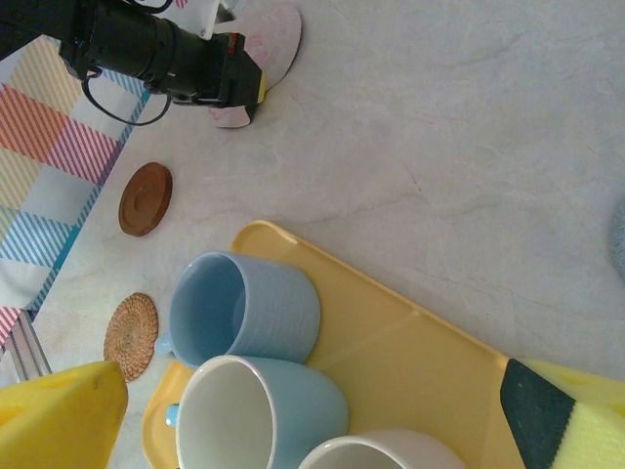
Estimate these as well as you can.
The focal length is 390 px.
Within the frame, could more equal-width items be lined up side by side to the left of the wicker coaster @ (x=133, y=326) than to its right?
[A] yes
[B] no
B
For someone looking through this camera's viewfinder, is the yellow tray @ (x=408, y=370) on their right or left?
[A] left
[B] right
B
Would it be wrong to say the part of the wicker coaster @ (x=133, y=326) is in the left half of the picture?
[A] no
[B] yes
A
